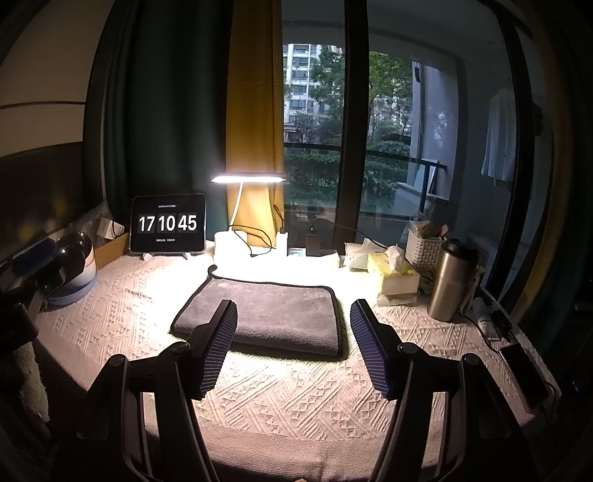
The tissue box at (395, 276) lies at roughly 18 inches from the camera.
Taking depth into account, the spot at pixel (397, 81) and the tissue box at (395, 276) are 91 inches apart.
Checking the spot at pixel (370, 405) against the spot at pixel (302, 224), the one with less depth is the spot at pixel (370, 405).
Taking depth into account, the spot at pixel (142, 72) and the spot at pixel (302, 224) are 31 inches apart.
